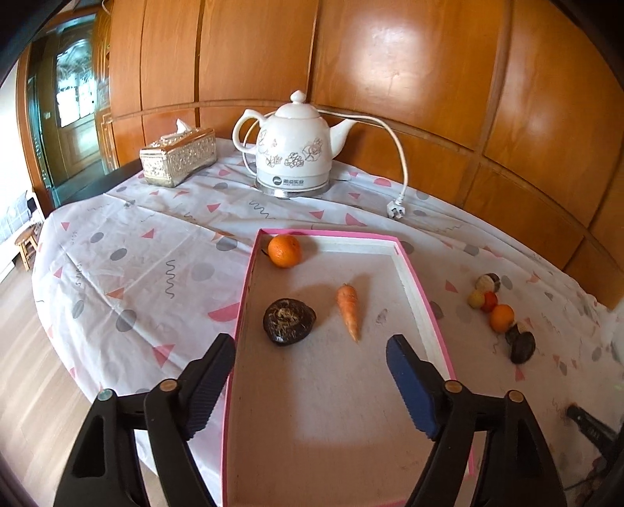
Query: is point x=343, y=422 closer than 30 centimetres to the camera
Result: Yes.
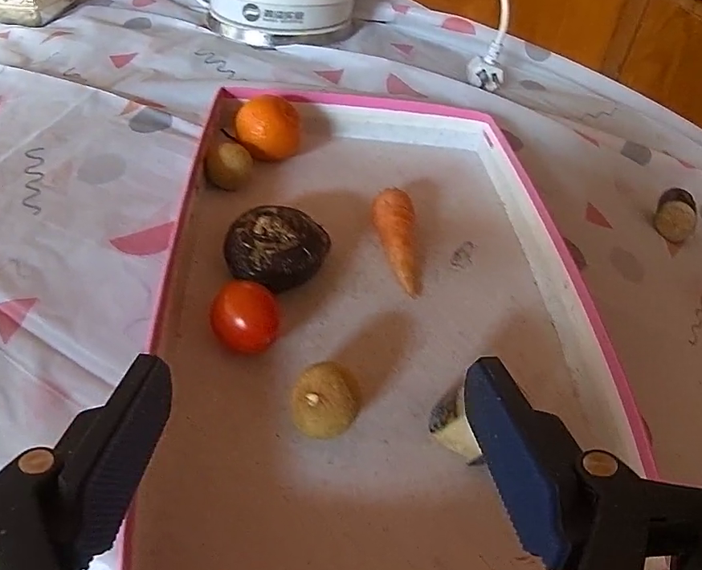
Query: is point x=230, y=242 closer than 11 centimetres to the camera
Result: No.
